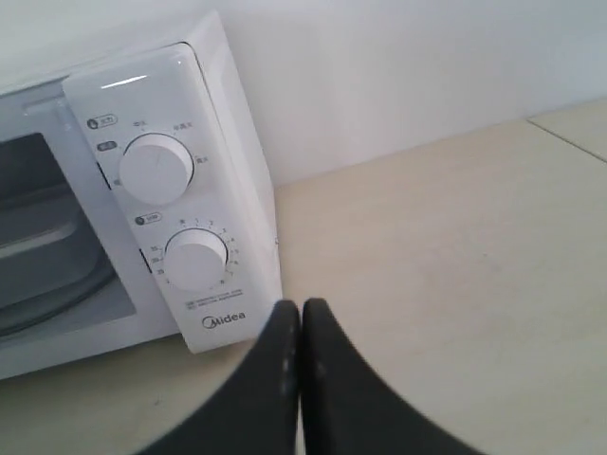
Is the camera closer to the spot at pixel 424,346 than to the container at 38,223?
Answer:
Yes.
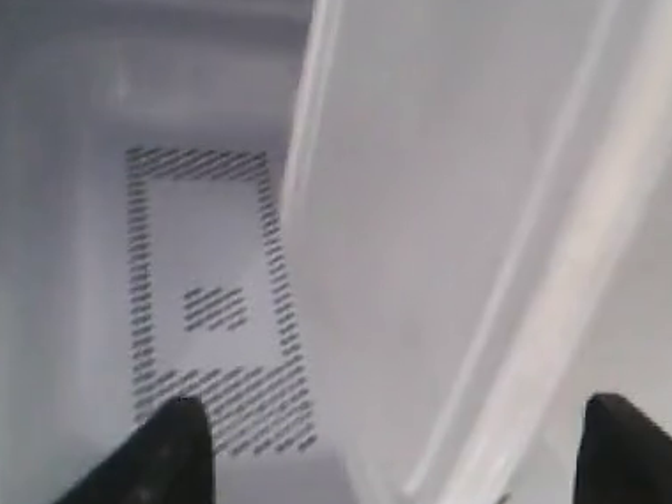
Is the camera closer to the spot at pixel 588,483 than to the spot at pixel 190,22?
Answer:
Yes.
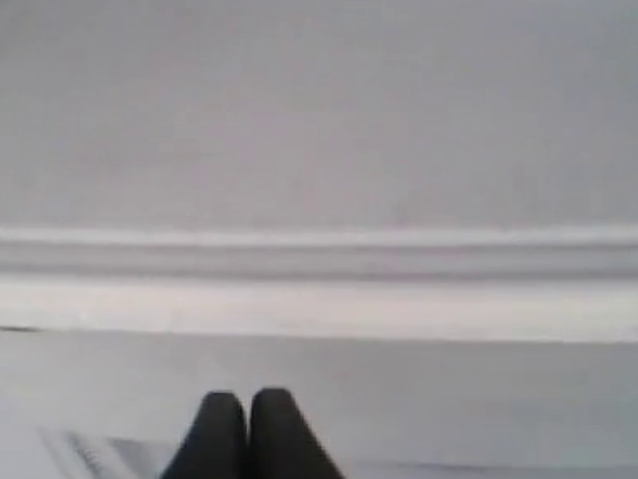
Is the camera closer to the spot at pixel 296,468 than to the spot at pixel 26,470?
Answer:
Yes.
